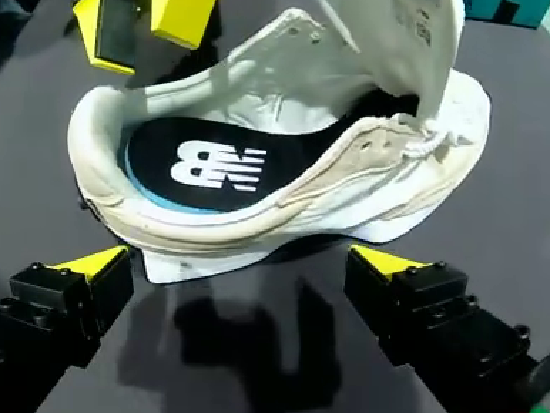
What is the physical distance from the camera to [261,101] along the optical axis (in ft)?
0.554

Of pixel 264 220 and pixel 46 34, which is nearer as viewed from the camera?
pixel 264 220

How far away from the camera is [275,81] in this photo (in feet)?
0.528

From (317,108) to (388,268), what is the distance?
0.389 ft

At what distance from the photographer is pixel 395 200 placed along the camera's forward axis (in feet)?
0.532

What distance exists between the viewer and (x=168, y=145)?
0.138m

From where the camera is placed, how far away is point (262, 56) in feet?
0.473

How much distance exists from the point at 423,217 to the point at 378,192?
2.52 inches

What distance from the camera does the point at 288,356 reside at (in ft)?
0.577

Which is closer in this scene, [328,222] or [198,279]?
[328,222]

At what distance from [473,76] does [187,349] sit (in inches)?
14.83

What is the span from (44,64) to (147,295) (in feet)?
0.988

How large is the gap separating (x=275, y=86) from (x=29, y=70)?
0.325 m

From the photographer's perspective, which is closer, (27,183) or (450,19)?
(450,19)

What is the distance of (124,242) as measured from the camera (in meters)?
0.192

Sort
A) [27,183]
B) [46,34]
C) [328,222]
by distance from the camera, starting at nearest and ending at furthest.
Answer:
[328,222] < [27,183] < [46,34]

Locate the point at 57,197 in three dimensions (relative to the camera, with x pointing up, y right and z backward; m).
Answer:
(-0.001, -0.176, -0.202)

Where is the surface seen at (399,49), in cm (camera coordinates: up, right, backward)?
(7.2, 6.3, -12.3)

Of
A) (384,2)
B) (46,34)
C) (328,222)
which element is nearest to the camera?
(384,2)

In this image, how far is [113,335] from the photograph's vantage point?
0.561 ft

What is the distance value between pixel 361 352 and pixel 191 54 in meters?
0.294

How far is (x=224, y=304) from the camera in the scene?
0.186 m

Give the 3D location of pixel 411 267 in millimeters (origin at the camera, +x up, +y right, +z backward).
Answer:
(-21, 43, -89)
